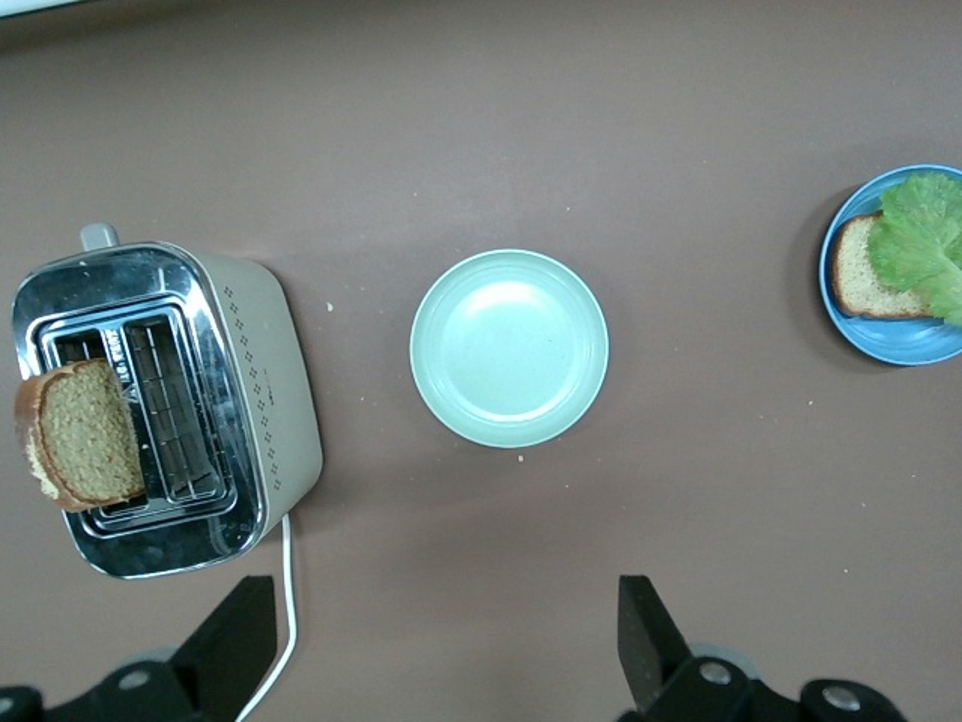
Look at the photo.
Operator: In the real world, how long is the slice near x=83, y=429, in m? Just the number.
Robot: 0.102
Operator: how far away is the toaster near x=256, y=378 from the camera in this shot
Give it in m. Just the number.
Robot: 0.464
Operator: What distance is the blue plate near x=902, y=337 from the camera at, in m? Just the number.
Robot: 0.599
